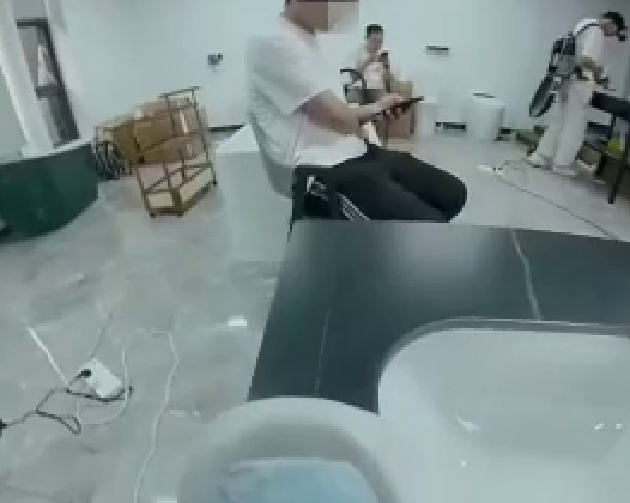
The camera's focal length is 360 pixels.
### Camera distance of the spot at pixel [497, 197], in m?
2.697 m

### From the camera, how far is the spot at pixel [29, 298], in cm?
166.0 cm

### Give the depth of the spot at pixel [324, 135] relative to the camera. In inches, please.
47.9 in

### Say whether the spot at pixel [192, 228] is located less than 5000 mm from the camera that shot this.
yes

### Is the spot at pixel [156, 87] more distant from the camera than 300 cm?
yes

